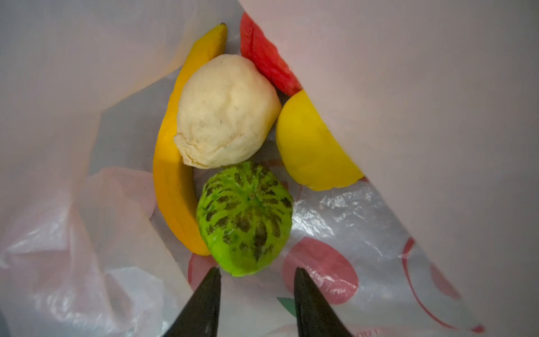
- If you faced the camera, which of your ears, right or left, would be farther from the banana?
Options: right | left
- left
- If you stood beside the camera facing the same way as the lens, which side is the banana on, left or right?
Options: right | left
- left
- So that the arms' paths don't cross, which object should the left-hand arm in the image handle, the yellow ball at (309, 146) or the cream ball at (225, 114)?
Options: the cream ball | the yellow ball
- the cream ball
